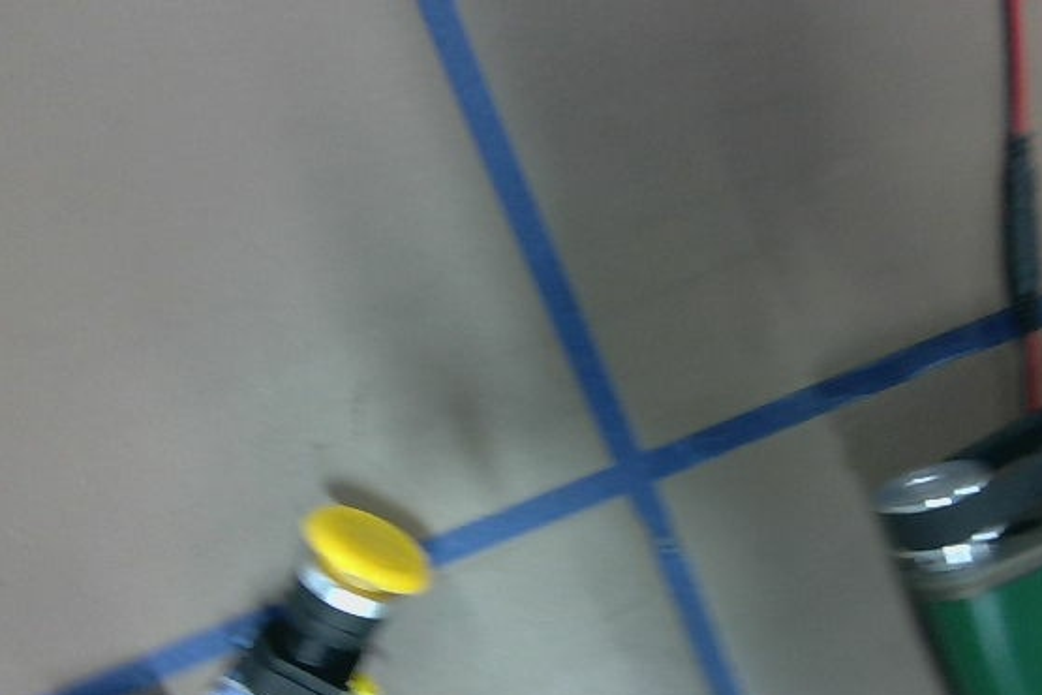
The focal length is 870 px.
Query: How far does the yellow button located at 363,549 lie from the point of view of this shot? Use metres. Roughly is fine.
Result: around 0.25 m
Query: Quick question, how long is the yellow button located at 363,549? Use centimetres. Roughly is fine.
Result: around 4 cm
